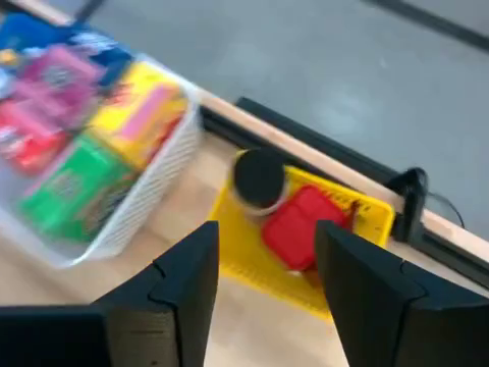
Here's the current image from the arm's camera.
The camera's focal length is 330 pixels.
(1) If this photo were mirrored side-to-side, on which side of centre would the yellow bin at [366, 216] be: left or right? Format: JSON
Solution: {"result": "left"}
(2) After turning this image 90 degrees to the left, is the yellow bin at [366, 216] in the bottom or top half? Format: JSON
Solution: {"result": "top"}
